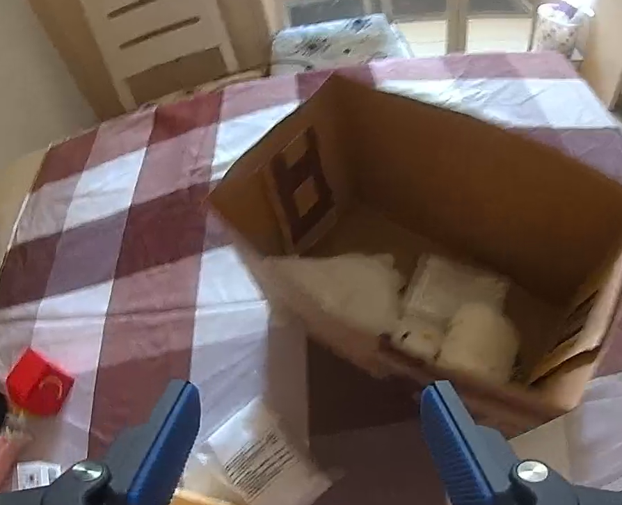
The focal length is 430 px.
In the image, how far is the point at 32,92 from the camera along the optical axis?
0.970 m

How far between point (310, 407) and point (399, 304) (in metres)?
0.109

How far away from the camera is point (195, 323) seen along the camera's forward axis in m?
0.384

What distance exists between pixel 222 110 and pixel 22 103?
2.657 ft

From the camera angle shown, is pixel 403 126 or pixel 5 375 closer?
pixel 403 126

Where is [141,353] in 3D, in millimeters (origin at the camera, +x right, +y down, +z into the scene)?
(-161, 95, 376)

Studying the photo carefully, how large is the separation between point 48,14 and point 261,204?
1212mm

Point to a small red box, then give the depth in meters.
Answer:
[40, 382], 0.329 meters

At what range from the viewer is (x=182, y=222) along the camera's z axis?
0.452m

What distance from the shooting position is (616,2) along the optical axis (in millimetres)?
1119

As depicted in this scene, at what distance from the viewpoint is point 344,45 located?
110.9cm

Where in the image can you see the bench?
[150, 236]

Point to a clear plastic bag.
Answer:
(265, 462)

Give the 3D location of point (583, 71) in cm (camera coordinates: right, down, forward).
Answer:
(125.7, -85.4, 155.7)

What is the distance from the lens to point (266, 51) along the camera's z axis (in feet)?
3.889

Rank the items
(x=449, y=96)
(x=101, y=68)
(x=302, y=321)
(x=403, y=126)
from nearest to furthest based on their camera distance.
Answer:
(x=403, y=126) < (x=302, y=321) < (x=449, y=96) < (x=101, y=68)

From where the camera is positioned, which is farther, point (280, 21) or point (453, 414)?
point (280, 21)

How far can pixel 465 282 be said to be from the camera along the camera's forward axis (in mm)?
321

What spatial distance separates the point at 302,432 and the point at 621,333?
29.7 cm

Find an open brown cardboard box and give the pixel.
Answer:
(428, 236)

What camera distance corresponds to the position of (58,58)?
107.8cm
